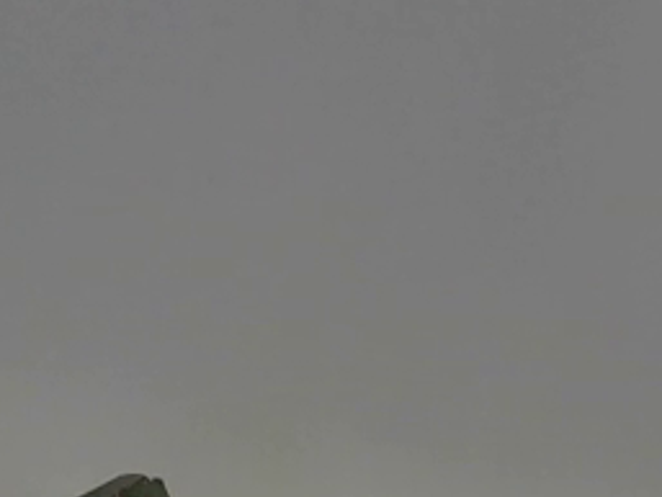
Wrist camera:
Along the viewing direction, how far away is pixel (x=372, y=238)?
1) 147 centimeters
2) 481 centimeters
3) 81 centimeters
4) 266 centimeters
3) 81 centimeters
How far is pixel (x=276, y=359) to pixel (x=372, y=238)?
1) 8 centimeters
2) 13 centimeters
2) 13 centimeters
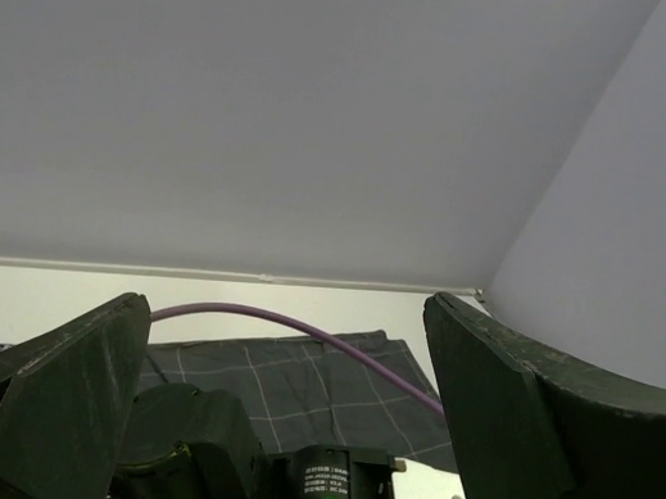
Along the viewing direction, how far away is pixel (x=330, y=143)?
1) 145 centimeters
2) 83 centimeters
2) 83 centimeters
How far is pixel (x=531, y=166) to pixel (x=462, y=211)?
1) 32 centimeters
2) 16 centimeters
2) 16 centimeters
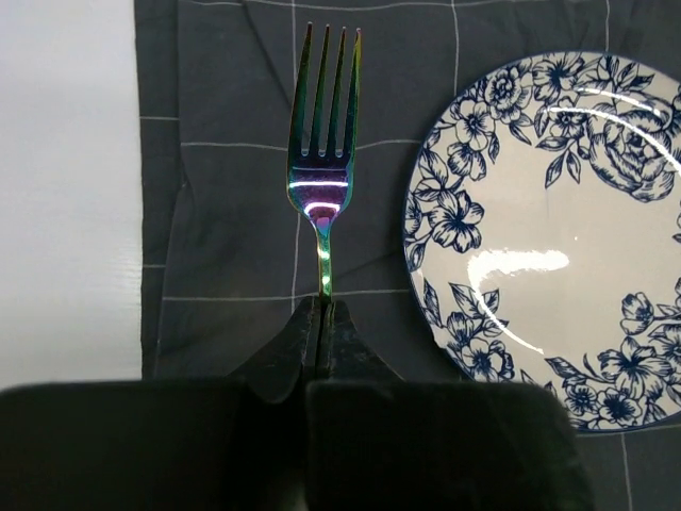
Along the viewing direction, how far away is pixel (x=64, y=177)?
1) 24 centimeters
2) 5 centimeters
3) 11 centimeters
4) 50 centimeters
1) 24 centimeters
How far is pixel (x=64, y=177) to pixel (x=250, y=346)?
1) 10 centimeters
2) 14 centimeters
2) 14 centimeters
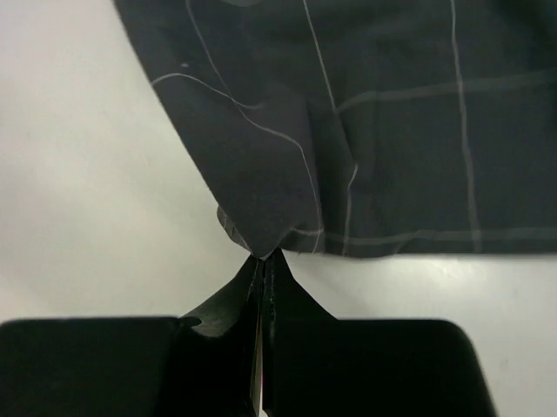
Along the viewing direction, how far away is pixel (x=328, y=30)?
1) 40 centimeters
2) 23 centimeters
2) 23 centimeters
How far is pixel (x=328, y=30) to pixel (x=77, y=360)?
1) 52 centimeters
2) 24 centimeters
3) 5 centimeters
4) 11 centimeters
2) 24 centimeters
